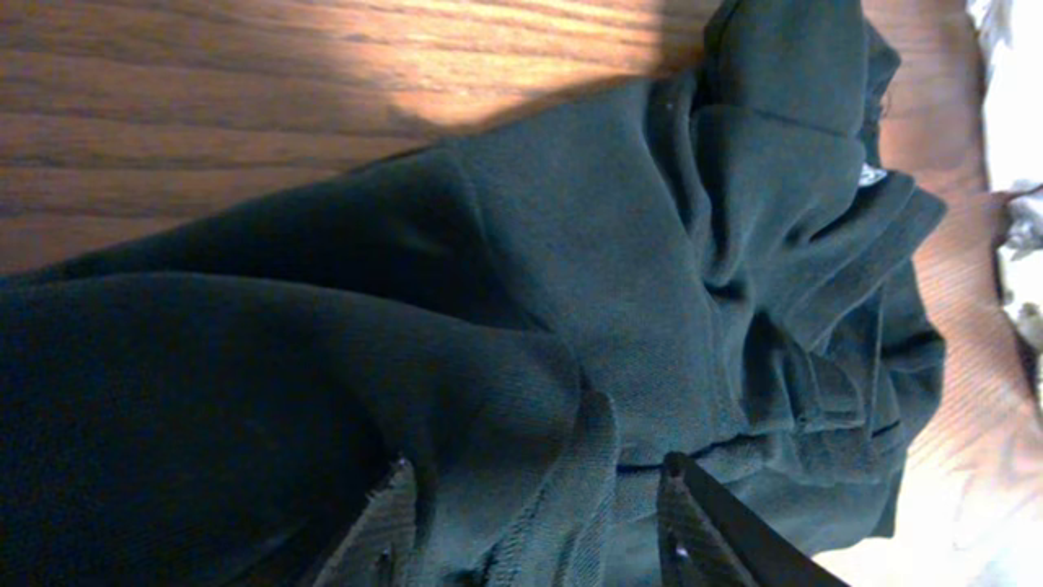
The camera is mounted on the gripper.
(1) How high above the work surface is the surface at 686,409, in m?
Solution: ~0.043 m
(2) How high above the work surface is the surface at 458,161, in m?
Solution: ~0.018 m
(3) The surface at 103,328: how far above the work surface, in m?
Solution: ~0.024 m
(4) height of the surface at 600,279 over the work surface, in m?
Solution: ~0.032 m
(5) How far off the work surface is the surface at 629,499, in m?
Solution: ~0.038 m
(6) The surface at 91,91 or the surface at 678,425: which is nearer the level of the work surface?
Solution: the surface at 91,91
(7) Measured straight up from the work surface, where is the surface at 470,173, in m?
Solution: ~0.019 m
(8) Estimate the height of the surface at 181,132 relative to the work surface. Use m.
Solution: ~0.000 m
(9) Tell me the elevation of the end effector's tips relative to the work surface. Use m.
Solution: ~0.055 m
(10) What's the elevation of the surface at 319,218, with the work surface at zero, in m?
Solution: ~0.016 m
